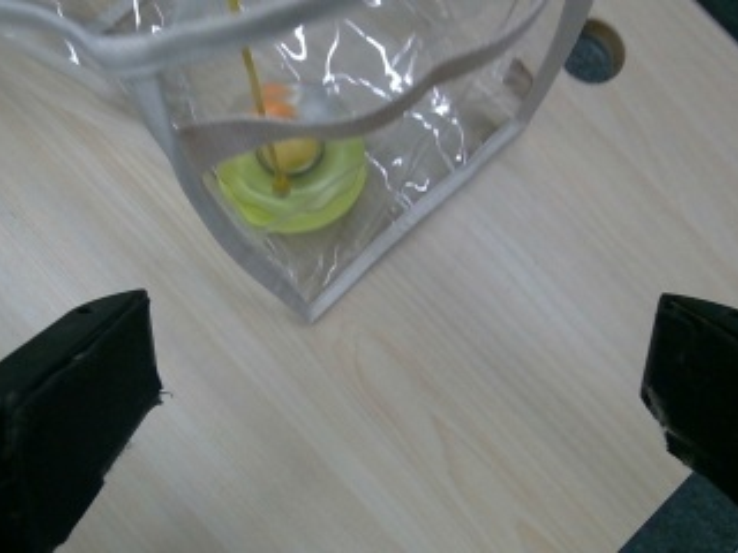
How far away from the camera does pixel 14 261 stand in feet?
1.02

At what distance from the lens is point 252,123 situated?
17.3 centimetres

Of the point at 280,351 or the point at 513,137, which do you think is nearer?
the point at 280,351

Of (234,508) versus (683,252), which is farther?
(683,252)

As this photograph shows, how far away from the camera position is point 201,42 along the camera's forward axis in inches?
5.29

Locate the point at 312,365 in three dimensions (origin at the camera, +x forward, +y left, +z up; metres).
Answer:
(0.320, 0.036, -0.057)

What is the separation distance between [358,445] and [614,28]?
34.1cm

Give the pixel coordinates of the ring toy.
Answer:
(296, 183)

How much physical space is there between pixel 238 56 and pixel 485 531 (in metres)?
0.35

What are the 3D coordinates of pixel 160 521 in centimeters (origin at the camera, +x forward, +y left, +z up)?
(30.4, 12.9, -15.2)

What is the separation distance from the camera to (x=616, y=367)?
33.8 centimetres

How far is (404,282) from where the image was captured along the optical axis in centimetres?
33.1

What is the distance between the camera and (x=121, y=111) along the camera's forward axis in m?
0.33

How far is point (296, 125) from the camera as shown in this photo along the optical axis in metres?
0.18

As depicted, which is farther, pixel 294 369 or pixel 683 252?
pixel 683 252

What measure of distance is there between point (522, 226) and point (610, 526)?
7.97 inches

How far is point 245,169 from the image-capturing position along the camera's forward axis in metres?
0.27

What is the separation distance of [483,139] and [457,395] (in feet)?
0.56
